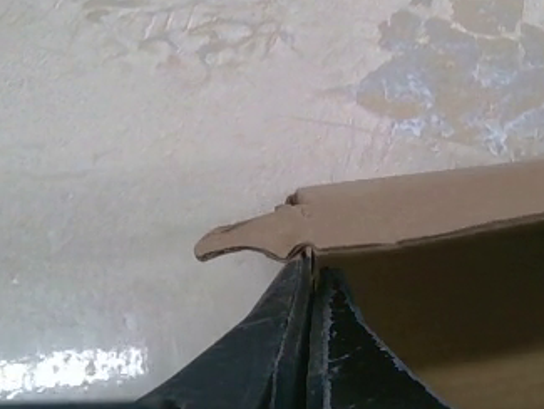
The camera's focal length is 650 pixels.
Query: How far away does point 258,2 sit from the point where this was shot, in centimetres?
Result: I'd estimate 23.9 centimetres.
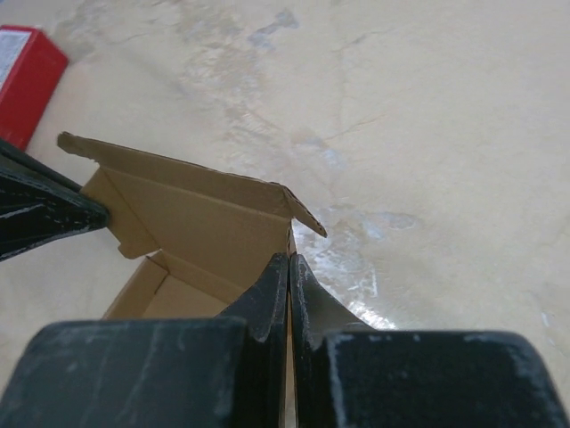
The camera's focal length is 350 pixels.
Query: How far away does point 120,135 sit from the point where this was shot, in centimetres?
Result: I'd estimate 34.0 centimetres.
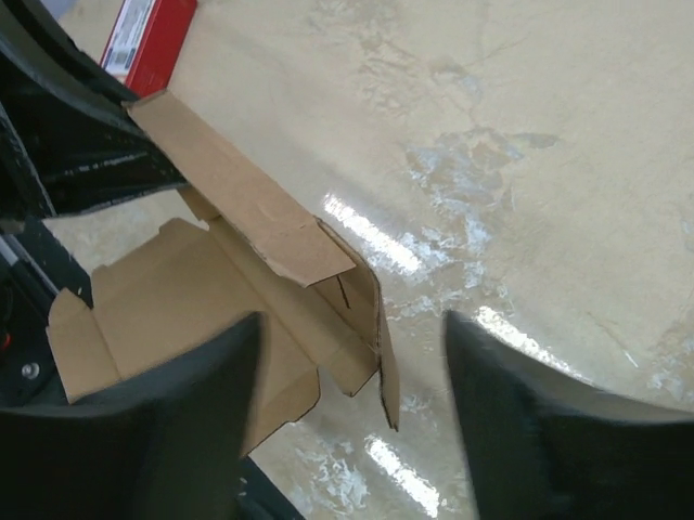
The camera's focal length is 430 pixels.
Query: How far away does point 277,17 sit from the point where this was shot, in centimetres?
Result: I'd estimate 42.9 centimetres.
